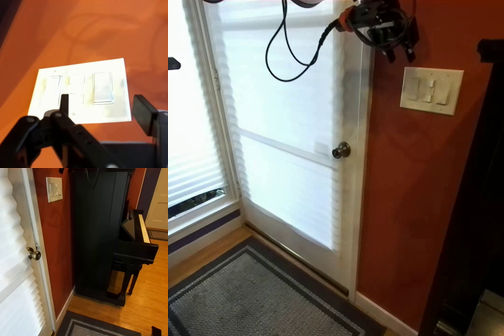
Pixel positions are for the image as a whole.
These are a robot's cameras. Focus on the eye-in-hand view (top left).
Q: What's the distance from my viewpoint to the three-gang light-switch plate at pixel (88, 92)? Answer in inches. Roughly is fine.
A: 11
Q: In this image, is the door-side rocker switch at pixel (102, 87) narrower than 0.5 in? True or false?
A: False.
